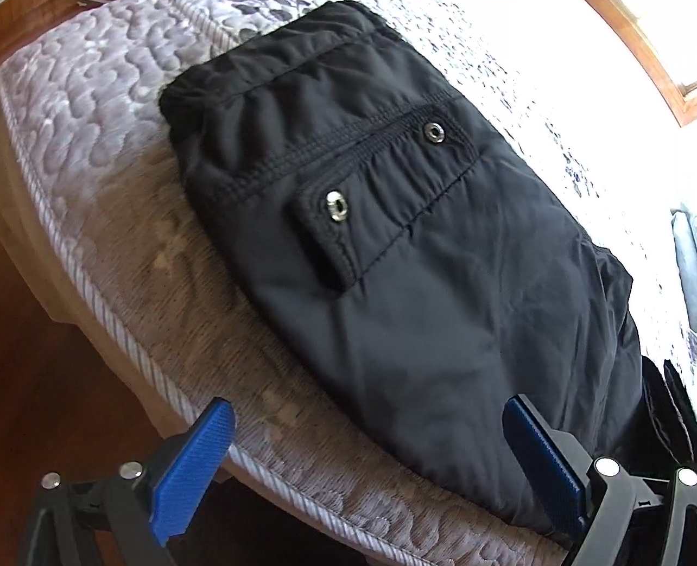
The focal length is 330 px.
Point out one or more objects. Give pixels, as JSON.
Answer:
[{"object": "window", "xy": [696, 26]}, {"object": "quilted mattress", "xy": [99, 113]}]

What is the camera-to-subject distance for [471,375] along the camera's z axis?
0.154m

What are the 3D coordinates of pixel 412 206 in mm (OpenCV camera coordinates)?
(31, -37, 156)

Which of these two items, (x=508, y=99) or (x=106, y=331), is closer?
(x=106, y=331)

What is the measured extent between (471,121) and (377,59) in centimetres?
7.0

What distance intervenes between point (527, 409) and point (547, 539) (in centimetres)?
23.9

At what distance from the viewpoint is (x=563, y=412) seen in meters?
0.173

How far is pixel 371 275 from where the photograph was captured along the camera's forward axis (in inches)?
5.45

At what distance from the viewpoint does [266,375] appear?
0.477 ft

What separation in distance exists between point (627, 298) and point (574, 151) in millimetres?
406

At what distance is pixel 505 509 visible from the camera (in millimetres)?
146

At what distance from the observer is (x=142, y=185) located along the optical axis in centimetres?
13.8

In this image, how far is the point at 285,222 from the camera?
0.379 feet

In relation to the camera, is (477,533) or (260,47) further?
(477,533)

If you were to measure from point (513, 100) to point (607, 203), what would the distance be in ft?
1.062

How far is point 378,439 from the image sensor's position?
4.81 inches

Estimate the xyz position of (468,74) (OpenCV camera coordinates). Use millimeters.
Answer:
(157, -288, 366)

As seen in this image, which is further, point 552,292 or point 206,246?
point 552,292
